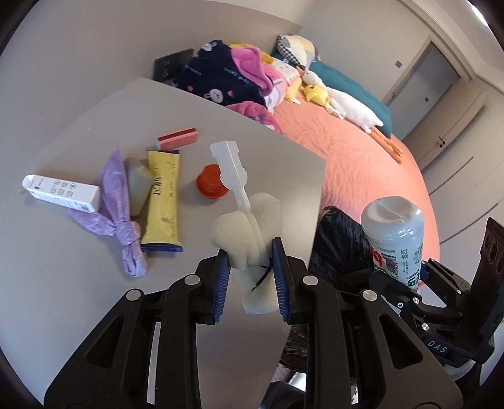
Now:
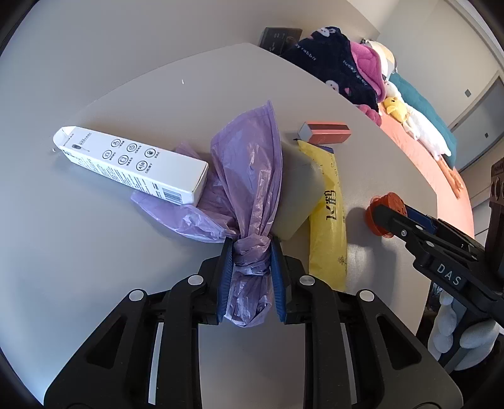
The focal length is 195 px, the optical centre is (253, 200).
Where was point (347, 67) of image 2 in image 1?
[228, 73]
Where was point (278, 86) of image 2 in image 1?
[152, 112]
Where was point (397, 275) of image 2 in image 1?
hidden
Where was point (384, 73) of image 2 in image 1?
[303, 63]
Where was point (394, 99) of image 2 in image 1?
[313, 86]
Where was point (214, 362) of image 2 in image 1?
[105, 296]
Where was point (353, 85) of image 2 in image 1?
[235, 87]
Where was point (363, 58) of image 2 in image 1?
[246, 60]
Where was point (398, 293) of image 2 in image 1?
hidden
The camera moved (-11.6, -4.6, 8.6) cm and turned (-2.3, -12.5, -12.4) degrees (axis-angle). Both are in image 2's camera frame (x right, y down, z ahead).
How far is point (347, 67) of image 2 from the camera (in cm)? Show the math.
In image 1: (228, 73)
Lens distortion: too large to triangulate
Depth by eye ≈ 33.7 cm
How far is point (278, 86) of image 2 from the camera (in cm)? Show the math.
In image 1: (152, 112)
Lens distortion: too large to triangulate
Depth by eye ≈ 23.9 cm
